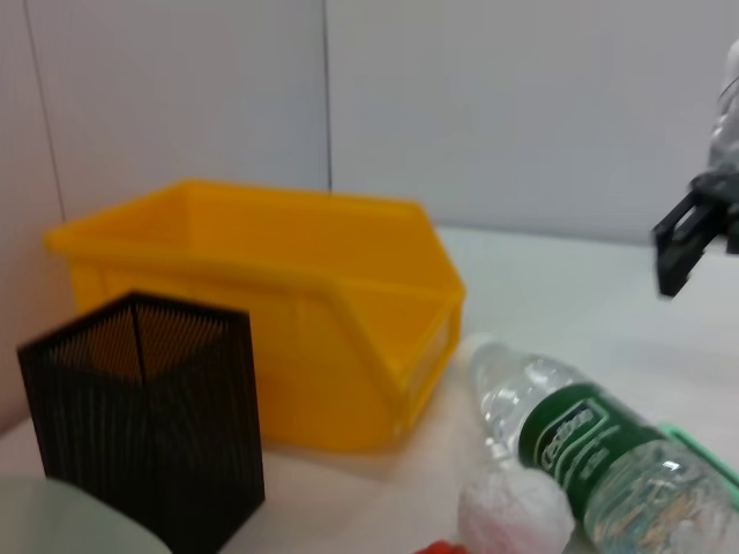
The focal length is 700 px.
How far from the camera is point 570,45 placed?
27.84 inches

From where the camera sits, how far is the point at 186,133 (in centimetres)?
56.8

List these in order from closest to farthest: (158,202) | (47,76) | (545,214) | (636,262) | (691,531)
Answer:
(691,531) → (47,76) → (158,202) → (636,262) → (545,214)

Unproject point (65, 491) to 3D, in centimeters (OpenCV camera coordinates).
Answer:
(-12.3, 8.8, 29.6)

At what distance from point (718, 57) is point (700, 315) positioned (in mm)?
265

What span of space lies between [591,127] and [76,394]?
23.61 inches

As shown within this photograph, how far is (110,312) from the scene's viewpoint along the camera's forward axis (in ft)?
1.129

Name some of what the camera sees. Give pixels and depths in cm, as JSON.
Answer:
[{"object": "pen holder", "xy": [144, 427], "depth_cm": 27.7}]

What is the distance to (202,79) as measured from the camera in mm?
579

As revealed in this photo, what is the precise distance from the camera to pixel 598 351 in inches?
20.44

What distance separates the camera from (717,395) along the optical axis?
0.461 metres

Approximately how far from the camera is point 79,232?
1.374 ft

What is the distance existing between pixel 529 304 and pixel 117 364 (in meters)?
0.363

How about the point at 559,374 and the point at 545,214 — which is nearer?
the point at 559,374

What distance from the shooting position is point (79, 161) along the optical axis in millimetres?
462

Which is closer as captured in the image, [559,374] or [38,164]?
[559,374]

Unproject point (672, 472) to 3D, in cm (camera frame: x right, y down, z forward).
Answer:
(13.3, 8.3, 30.4)

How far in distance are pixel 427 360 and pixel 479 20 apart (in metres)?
0.456
